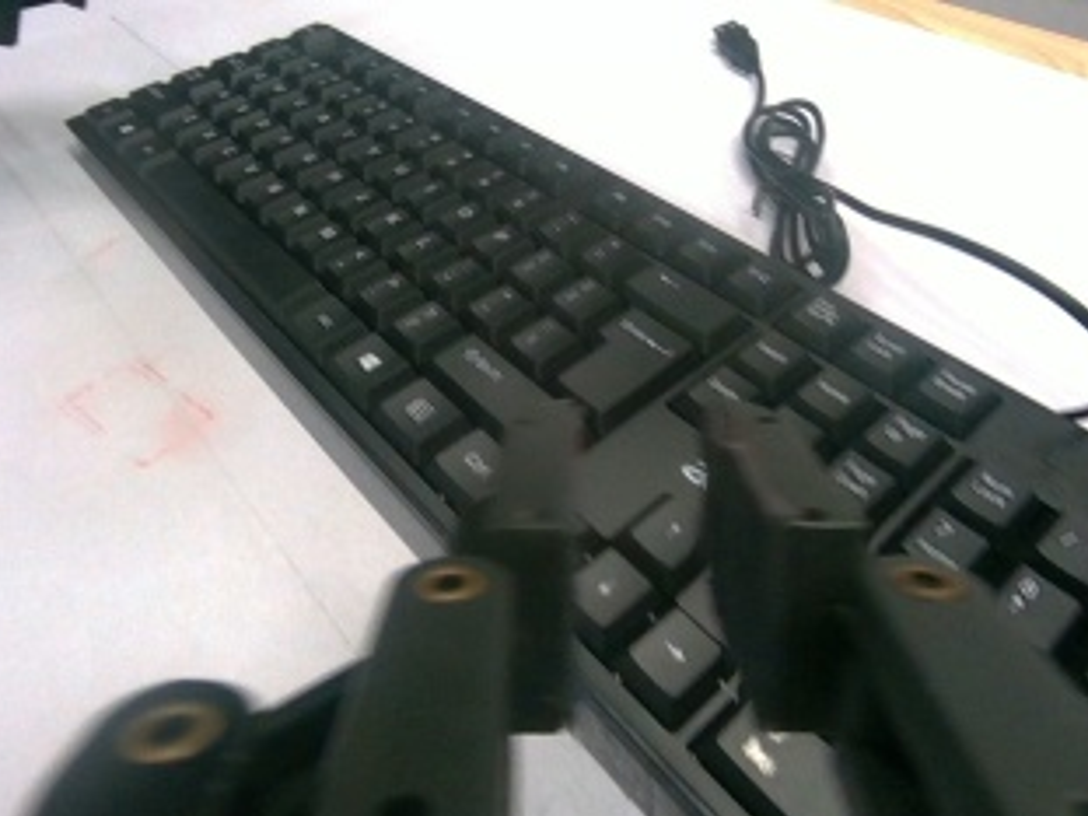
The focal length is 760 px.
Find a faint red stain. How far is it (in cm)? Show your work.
Position in the image: (127, 408)
Opposite edges: (114, 443), (164, 376)
Apparent size = √((164 − 114)² + (443 − 376)²) = 84 px
Actual size ≈ 2.5 cm
Depth = focal length × actual size ÷ apparent size = 760 × 2.5 ÷ 84 = 22.6 cm
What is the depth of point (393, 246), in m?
0.237
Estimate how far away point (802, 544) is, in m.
0.074
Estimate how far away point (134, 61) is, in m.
0.391
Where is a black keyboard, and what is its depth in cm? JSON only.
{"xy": [463, 278], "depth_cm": 22.2}
